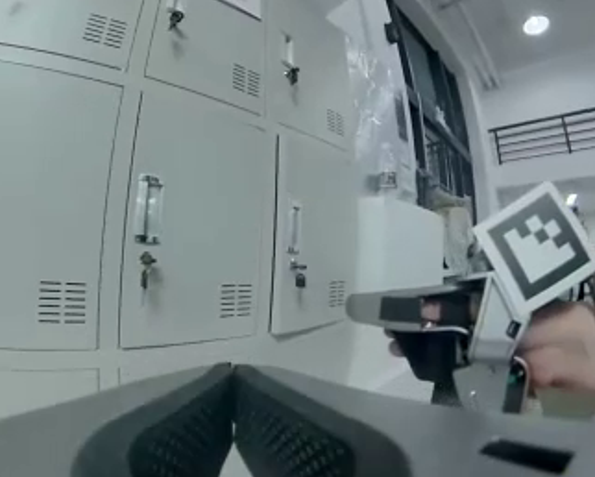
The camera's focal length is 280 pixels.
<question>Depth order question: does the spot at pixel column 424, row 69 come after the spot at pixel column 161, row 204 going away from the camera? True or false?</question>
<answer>true</answer>
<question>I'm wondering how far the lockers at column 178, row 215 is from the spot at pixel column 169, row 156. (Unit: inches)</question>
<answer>4.0</answer>
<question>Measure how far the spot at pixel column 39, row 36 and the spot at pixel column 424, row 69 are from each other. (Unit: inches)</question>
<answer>197.3</answer>
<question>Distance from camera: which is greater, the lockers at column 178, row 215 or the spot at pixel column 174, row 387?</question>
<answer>lockers at column 178, row 215</answer>
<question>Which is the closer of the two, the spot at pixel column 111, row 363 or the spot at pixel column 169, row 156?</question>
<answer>spot at pixel column 111, row 363</answer>
